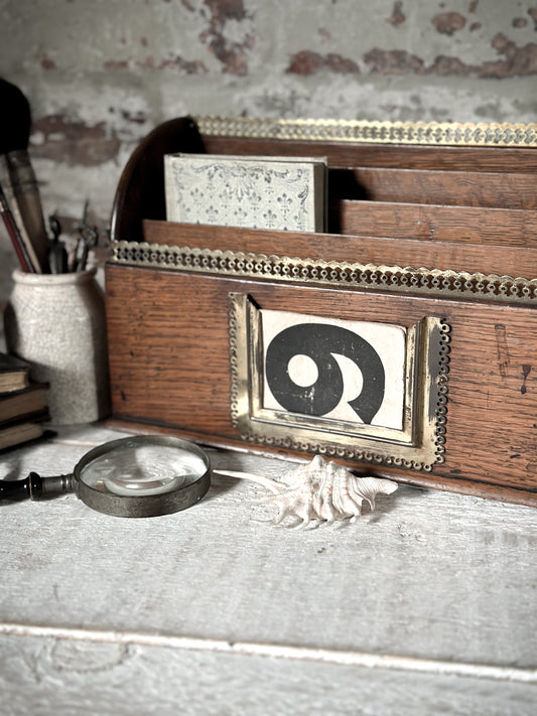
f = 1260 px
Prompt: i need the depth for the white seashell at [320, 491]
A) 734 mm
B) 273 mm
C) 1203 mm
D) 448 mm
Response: A

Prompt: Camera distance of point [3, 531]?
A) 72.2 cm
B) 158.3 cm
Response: A

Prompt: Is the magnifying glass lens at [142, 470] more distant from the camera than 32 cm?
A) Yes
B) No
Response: A

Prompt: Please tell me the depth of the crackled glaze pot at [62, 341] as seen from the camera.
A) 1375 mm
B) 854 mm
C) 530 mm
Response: B

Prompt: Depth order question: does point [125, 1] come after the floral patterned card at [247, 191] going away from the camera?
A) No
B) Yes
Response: B

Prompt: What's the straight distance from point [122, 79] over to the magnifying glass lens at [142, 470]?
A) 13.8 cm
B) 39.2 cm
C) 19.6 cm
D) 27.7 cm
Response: B

